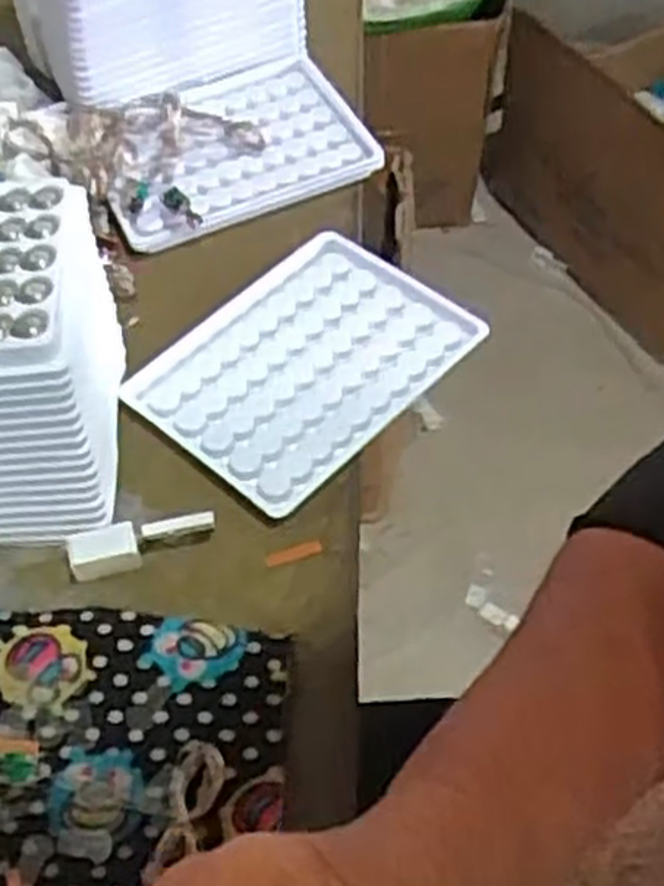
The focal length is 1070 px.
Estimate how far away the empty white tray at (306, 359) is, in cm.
45.5
